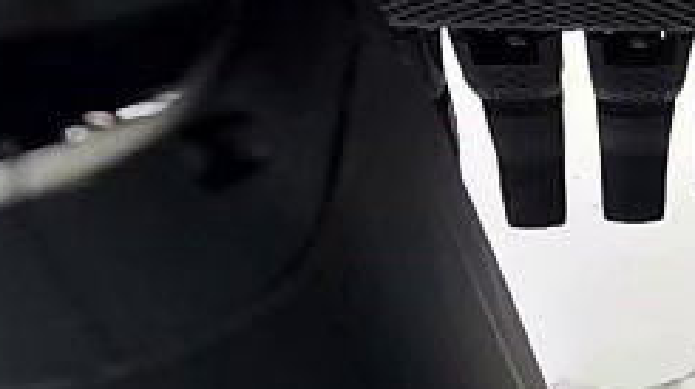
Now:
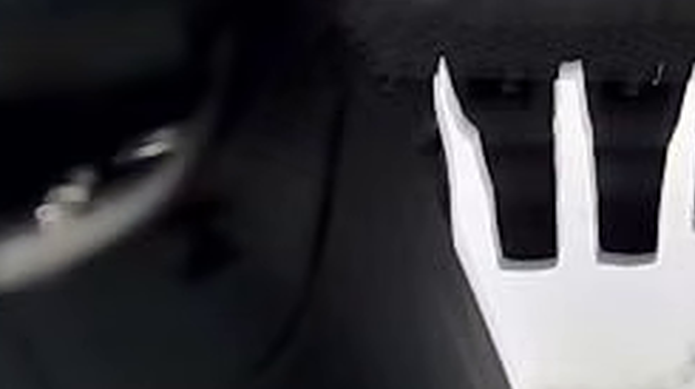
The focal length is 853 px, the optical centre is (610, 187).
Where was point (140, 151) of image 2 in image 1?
moved
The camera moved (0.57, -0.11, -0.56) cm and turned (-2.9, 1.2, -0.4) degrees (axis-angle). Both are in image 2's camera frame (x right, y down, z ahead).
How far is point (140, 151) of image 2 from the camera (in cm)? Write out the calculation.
In image 1: it moved, so can't triangulate
Estimated depth ≈ 6.5 cm
